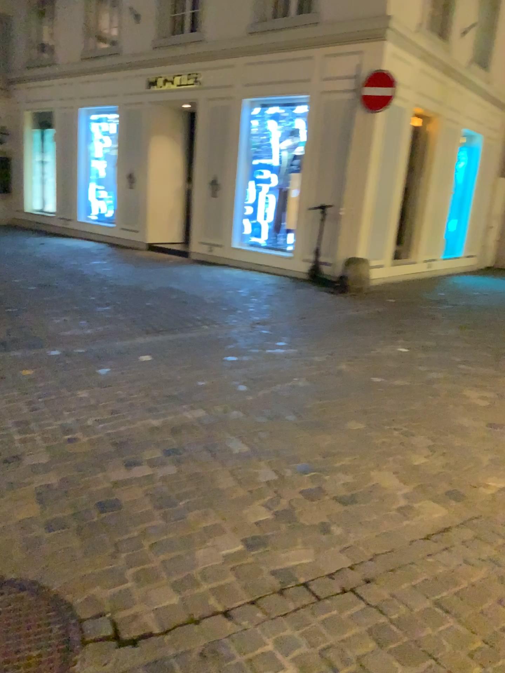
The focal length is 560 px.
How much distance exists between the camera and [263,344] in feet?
16.3

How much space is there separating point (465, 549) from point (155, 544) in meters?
1.25

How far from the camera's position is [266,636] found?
1741 millimetres

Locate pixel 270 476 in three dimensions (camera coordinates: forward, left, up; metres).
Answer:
(2.72, -0.09, -0.72)

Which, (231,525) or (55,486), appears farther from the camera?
(55,486)

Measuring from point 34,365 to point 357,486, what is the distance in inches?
98.9

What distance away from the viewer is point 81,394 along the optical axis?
3523 mm

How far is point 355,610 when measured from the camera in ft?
6.17

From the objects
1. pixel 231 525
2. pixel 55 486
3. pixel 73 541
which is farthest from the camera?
pixel 55 486

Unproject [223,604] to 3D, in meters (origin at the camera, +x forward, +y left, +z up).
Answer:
(1.88, 0.09, -0.93)

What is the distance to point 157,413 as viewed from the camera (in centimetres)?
334

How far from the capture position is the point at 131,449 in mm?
2850

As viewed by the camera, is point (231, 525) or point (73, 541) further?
point (231, 525)

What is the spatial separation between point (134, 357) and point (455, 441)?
240cm

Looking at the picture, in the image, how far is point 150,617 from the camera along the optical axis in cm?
180

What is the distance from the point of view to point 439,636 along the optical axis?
5.83 ft

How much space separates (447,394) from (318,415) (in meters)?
1.13

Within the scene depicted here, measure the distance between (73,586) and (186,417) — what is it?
57.2 inches

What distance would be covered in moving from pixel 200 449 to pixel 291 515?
2.31 ft

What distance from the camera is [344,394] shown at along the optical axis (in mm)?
3885

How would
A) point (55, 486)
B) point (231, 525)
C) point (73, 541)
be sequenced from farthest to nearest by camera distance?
point (55, 486)
point (231, 525)
point (73, 541)

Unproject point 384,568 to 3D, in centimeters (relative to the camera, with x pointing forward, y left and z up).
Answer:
(211, -50, -90)
